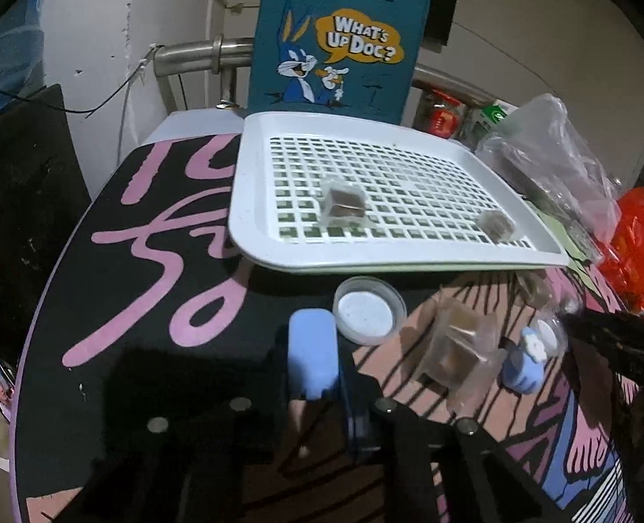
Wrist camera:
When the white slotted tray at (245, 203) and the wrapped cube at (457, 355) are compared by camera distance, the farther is the white slotted tray.
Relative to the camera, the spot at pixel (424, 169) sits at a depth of 29.9 cm.
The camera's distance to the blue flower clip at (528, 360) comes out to 11.9 cm.
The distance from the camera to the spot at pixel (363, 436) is 6.6 cm.
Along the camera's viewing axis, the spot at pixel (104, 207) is 18.1 cm out.
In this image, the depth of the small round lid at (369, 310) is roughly 15.2 cm.
